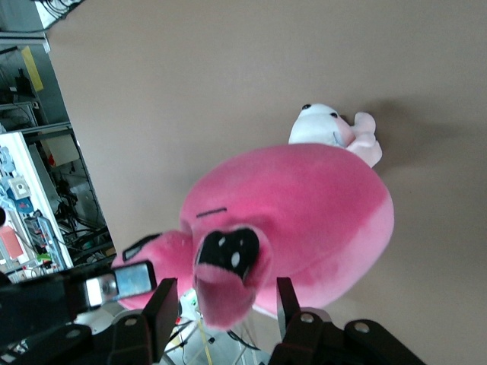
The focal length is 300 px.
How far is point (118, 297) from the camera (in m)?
0.18
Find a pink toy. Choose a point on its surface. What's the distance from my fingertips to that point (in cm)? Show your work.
Where the fingertips would meet: pixel (225, 290), depth ≈ 16.4 cm
Pink toy: pixel (300, 212), depth ≈ 17.8 cm
Ahead = object depth - fingertip depth = 17.8 - 16.4 = 1.4 cm
Right of the fingertips ≈ 4.4 cm
Down from the fingertips ≈ -4.2 cm
Distance = √(ahead² + right² + down²) = √(1.4² + 4.4² + (-4.2)²) = 6.2 cm
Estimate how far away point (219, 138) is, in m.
0.78
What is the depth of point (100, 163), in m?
1.31
